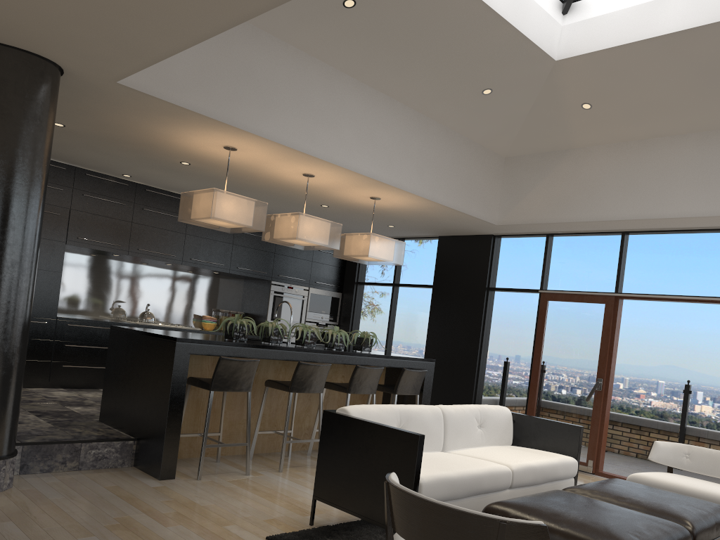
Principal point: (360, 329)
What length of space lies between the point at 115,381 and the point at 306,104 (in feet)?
9.39

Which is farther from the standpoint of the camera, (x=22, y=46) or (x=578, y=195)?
(x=578, y=195)

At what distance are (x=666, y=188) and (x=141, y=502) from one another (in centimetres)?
550

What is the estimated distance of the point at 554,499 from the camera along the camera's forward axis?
11.3 feet

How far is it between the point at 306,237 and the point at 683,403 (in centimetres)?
552

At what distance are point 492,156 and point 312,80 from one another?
109 inches

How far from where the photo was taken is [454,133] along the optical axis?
673 centimetres

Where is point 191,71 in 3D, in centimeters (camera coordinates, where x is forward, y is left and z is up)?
(452, 123, 188)

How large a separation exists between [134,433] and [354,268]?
5499 mm

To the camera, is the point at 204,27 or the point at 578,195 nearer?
the point at 204,27

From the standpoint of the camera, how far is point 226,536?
3607mm

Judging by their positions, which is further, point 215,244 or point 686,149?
point 215,244

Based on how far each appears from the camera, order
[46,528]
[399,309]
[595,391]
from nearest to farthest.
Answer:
[46,528] → [595,391] → [399,309]

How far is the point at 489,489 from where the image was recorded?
3.93 m

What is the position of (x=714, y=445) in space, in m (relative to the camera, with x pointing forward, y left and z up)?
(7.78, -4.45, -1.45)

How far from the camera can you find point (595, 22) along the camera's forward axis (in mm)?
5347

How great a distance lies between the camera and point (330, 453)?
3.92m

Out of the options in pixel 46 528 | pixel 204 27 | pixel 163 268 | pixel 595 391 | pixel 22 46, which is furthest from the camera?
pixel 163 268

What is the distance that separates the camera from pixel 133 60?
375 centimetres

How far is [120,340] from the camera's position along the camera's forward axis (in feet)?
17.3

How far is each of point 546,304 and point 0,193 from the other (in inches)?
228

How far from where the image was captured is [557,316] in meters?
7.36

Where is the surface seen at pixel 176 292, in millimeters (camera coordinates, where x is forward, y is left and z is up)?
(8700, 2567, 523)
